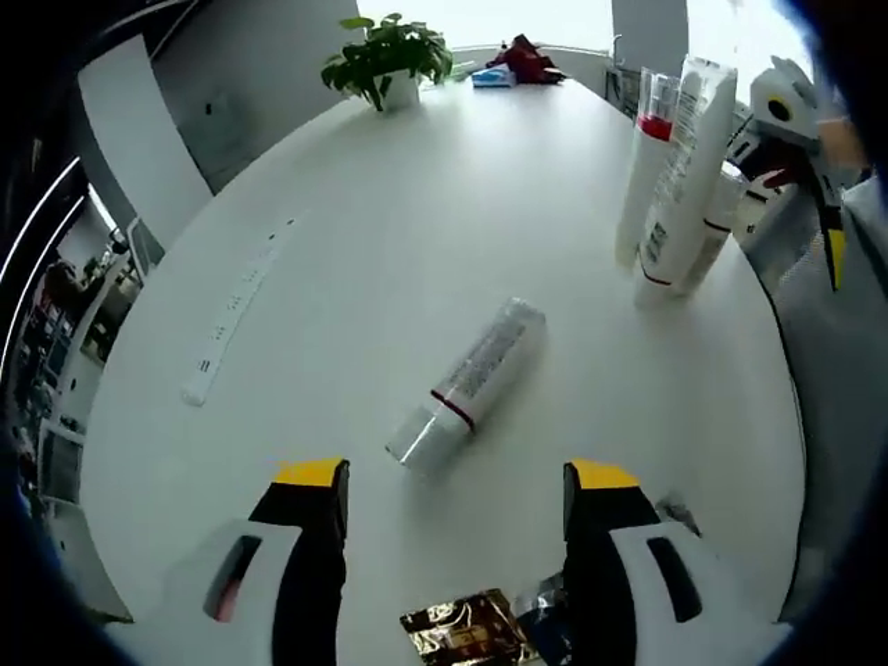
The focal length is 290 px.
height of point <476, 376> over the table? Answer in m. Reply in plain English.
Point <476, 376> is 0.028 metres above the table.
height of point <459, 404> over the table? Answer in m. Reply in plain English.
Point <459, 404> is 0.027 metres above the table.
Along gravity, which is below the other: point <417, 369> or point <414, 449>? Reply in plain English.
Of point <417, 369> and point <414, 449>, point <417, 369> is lower.
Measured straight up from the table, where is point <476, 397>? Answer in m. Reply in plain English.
Measured up from the table, point <476, 397> is at 0.025 metres.
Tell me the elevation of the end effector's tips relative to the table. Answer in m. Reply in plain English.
The tool tip's height over the table is 0.043 metres.
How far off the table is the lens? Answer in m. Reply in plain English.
The camera is 0.173 metres above the table.
